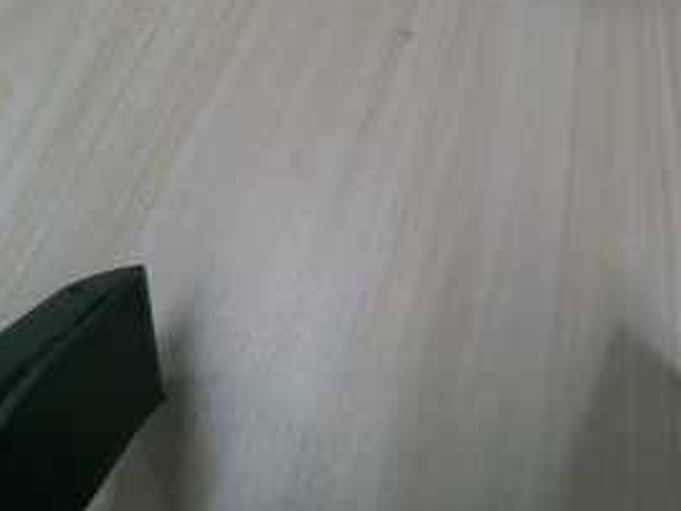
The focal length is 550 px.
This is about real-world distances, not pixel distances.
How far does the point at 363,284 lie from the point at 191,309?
3.3 centimetres

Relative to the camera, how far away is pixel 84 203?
0.382ft

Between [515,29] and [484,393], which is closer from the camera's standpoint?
[484,393]

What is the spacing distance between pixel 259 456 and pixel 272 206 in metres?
0.049

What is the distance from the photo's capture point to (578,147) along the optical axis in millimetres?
119

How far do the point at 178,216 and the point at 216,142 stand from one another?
0.064ft

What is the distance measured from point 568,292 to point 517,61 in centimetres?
6.0

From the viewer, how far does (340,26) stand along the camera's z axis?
13.7cm

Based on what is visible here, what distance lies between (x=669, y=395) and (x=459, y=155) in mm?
62

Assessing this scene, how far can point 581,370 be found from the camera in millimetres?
98

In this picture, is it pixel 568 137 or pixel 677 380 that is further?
pixel 568 137

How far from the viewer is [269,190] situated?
4.59 inches

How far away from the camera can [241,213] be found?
0.114m

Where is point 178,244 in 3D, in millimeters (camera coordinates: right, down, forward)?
(-32, -2, 112)

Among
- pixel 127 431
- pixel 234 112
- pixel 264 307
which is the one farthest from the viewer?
pixel 234 112

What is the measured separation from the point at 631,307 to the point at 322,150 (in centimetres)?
7.0

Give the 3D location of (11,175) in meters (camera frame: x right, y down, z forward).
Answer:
(-0.070, -0.017, 0.120)

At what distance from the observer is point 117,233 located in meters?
0.113

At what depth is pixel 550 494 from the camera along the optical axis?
89 millimetres

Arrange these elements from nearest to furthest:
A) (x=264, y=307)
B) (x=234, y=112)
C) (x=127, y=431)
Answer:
(x=127, y=431) → (x=264, y=307) → (x=234, y=112)

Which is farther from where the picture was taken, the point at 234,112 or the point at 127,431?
the point at 234,112

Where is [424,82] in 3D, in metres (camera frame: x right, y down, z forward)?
(0.020, -0.041, 0.128)

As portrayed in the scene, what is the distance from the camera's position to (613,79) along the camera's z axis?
12.7 centimetres
